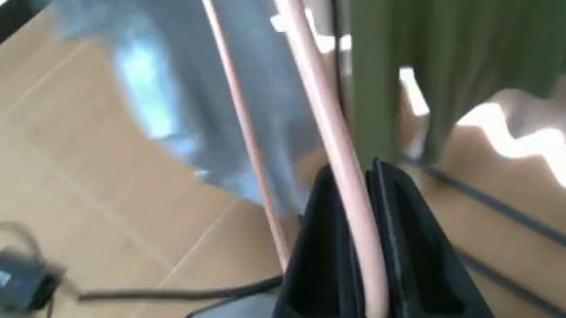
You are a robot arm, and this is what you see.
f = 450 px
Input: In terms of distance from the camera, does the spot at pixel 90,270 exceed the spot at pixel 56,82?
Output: No.
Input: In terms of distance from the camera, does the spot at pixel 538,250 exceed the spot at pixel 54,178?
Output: No.
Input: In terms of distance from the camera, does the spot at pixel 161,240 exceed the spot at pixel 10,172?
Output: No.
